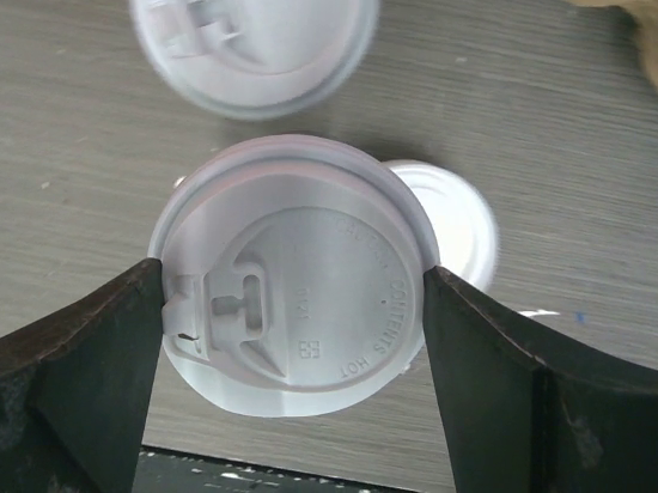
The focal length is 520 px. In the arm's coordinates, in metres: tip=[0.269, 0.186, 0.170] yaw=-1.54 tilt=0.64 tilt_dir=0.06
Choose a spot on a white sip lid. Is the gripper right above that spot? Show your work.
White sip lid: at (457, 208)
Going straight down, the gripper lands at: (294, 275)
Offset right in the image ≈ 0.079 m
Offset up in the image ≈ -0.008 m (as if seen from straight overhead; perspective puts the point's pixel above the landing spot)
Image right, in the arm's axes = (cos(yaw), sin(yaw)) = (cos(-1.54), sin(-1.54)) = (0.031, -1.000)
Image up, in the arm's axes = (-sin(yaw), cos(yaw)) = (1.000, 0.031)
Move = offset right × image right + offset up × image up = 0.079 × (0.031, -1.000) + (-0.008) × (1.000, 0.031) = (-0.006, -0.079) m
Target = tip + move = (0.269, 0.186) + (-0.006, -0.079) = (0.263, 0.107) m
Length of the move = √((-0.006)² + (-0.079)²) = 0.079 m
Lined up (within 0.02 m)? 0.079 ≥ 0.02, so no
